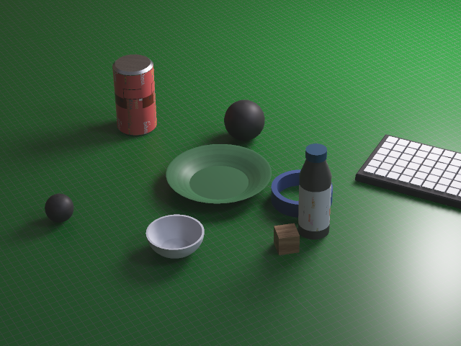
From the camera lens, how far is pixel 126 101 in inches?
73.75

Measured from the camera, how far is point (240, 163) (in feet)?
5.99

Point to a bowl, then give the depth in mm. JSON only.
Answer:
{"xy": [175, 236], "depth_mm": 1678}

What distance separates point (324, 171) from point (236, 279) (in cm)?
19.4

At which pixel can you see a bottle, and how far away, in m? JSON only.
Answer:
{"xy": [315, 194], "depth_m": 1.630}

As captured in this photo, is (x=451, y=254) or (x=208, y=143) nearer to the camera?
(x=451, y=254)

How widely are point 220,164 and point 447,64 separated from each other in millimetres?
524

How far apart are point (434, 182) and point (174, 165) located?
0.40 meters

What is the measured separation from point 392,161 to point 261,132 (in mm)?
234

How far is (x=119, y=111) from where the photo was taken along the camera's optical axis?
1.89m

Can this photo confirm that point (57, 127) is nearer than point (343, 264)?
No

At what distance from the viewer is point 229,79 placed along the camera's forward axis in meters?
2.06

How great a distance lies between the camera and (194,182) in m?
1.79

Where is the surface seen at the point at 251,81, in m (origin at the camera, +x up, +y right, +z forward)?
(0.162, 0.038, 2.058)

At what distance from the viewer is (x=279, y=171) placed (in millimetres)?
1823

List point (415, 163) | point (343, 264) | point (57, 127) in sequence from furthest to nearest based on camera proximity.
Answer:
point (57, 127), point (415, 163), point (343, 264)

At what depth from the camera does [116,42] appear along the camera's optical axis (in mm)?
2190

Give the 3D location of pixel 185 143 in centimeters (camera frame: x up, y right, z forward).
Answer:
(4.8, -7.4, 189.2)

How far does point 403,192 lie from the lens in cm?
176.4
